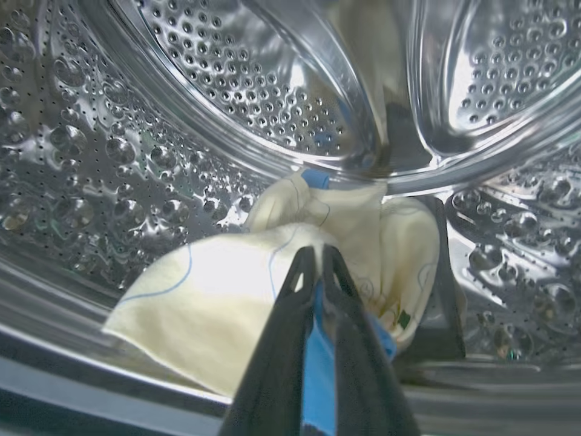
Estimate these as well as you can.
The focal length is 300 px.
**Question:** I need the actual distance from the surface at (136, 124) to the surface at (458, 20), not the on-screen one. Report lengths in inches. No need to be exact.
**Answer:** About 12 inches.

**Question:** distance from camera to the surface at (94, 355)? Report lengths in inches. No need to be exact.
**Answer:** About 5 inches.

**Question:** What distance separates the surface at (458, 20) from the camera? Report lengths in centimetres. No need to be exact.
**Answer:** About 24 centimetres.

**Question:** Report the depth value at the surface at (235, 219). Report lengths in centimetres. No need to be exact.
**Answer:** About 30 centimetres.

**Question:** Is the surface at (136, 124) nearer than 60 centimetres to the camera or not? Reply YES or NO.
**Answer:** YES.

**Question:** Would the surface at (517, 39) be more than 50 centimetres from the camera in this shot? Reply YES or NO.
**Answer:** NO.

